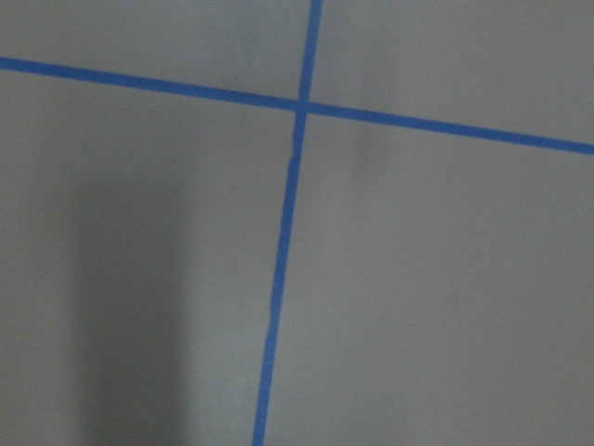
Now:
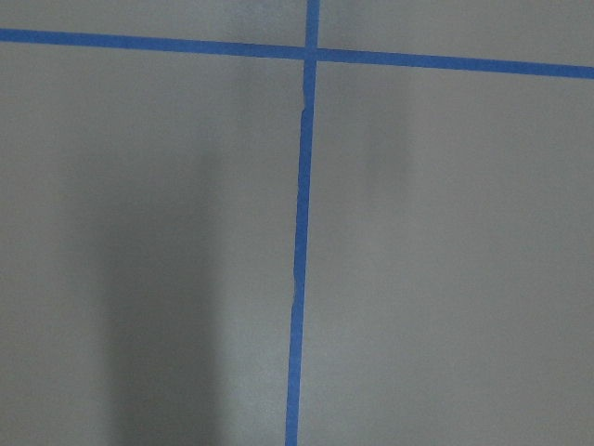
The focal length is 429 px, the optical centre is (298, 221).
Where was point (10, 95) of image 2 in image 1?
out of view
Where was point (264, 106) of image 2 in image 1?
[255, 150]
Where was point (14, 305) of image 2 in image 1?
out of view
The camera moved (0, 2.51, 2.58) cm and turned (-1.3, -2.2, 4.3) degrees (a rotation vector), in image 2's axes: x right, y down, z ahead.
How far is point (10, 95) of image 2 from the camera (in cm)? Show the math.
Same point in image 1: out of view, so can't triangulate
Depth: about 33.6 cm
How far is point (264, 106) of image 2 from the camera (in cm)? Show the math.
Same point in image 1: (255, 150)
Lens distortion: small
Without the rotation = (255, 150) rotated by (1.3, 2.2, -4.3) degrees = (266, 143)
Shift in y = 143 - 106 = 37 px
Pixels from centre = 143 - 221 = -78 px
Depth = (focal length * move down - pixels from centre * move ahead) / shift = (429 * 2.51 - (-78) * 2.58) / 37 = (1076.79 - (-201.24)) / 37 = 1278.03 / 37 = 34.5 cm
